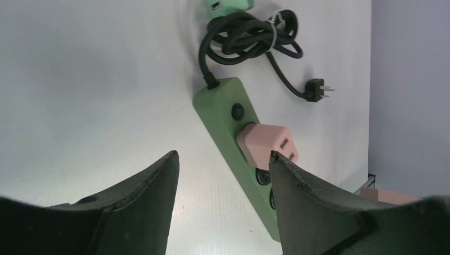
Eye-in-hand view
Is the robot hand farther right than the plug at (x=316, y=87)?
No.
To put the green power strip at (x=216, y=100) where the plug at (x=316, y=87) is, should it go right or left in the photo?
right
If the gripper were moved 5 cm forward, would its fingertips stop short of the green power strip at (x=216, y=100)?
Yes.
